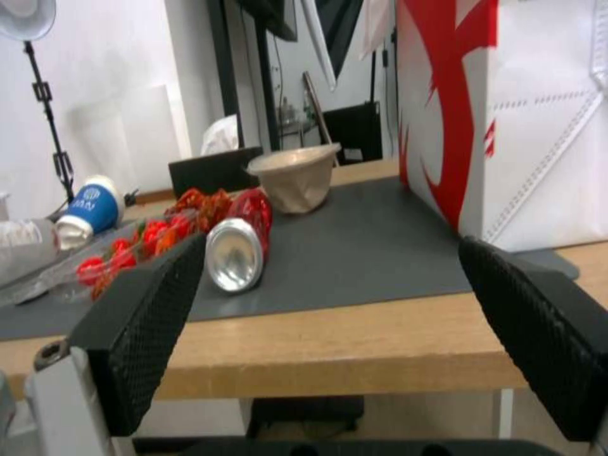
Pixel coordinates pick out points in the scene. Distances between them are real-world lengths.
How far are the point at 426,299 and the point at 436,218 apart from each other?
15.8 cm

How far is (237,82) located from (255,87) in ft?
0.793

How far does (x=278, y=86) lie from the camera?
266.9 cm

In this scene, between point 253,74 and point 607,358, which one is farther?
point 253,74

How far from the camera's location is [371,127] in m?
2.630

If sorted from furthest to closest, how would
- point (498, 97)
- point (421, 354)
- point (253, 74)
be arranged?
point (253, 74)
point (498, 97)
point (421, 354)

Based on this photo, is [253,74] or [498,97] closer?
[498,97]

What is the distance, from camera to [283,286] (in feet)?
1.003

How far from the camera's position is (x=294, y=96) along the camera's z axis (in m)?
2.805

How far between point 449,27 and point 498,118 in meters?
0.084

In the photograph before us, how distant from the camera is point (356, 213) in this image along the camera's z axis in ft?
1.503

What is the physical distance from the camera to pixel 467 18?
25.5cm

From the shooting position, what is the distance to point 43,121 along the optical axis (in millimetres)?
942

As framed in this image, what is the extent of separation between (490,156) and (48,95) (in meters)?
1.019

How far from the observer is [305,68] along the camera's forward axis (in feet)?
9.005

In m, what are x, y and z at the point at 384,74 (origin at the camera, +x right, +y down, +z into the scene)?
(0.689, -0.984, 2.628)

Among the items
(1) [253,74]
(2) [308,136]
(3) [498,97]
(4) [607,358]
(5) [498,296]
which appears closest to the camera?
(4) [607,358]

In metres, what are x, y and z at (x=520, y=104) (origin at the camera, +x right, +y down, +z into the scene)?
(0.175, -0.074, 0.244)

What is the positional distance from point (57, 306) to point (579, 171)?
0.527 m

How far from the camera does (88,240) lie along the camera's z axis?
57.1 cm

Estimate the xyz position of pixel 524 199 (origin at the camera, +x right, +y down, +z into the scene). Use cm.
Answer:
(18.8, -1.7, 25.9)

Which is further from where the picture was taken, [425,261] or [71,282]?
[71,282]

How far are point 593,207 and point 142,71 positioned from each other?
3.214 ft
